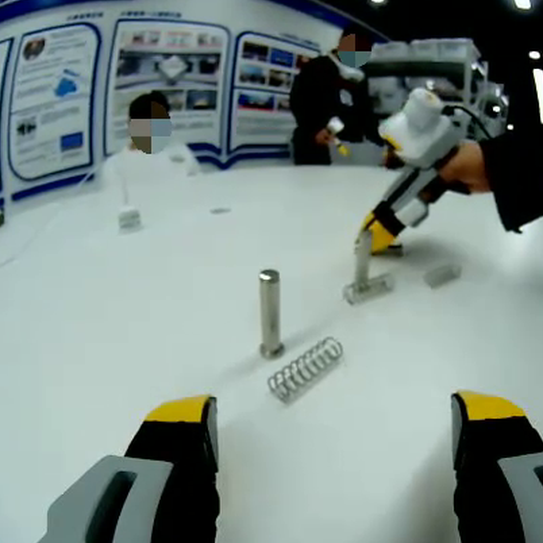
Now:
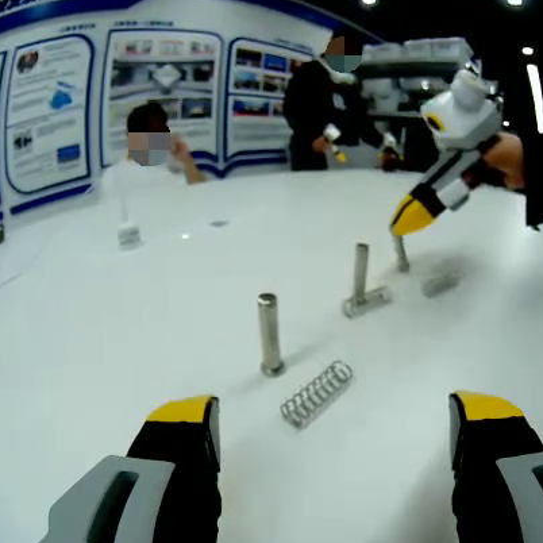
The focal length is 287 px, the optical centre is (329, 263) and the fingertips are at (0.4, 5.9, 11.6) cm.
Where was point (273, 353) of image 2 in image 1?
[273, 334]
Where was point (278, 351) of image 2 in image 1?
[278, 333]
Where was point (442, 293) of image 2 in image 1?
[444, 284]
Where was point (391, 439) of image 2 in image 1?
[390, 426]
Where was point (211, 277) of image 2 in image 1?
[211, 261]
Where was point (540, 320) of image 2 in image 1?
[541, 316]
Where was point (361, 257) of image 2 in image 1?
[364, 245]
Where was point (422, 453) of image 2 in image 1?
[423, 442]
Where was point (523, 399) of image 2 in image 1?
[524, 392]
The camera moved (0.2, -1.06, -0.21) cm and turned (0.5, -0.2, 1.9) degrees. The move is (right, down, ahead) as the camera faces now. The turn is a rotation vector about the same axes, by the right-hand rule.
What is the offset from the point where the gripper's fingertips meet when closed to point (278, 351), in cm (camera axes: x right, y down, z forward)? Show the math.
Same point in image 1: (278, 333)
Lens distortion: too large to triangulate
Depth by eye ≈ 17.8 cm
Right of the camera ≈ -3.3 cm
Down from the camera ≈ 5.7 cm
From the fingertips = (right, down, depth) − fingertips = (-3.3, 5.7, 17.8) − (0.4, 5.9, 11.6) = (-3.7, -0.2, 6.2) cm
Between the fingers? no
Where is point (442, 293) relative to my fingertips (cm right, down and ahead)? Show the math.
Same point in image 1: (444, 284)
Lens distortion: small
Corrected for the turn = (444, 284) rotated by (-0.5, 0.2, -1.9) degrees = (446, 283)
Parallax in y = 283 − 293 = -10 px
Pixels from centre = 283 − 263 = 20 px
Depth = (focal length × move down − pixels from centre × move ahead) / parallax = (287 × (-1.06) − 20 × (-0.21)) / (-10) = (-304.22 − (-4.2)) / (-10) = -300.02 / (-10) = 30.0 cm
Right of the camera ≈ 12.5 cm
Down from the camera ≈ 3.3 cm
From the fingertips = (right, down, depth) − fingertips = (12.5, 3.3, 30.0) − (0.4, 5.9, 11.6) = (12.1, -2.6, 18.4) cm
Between the fingers? no
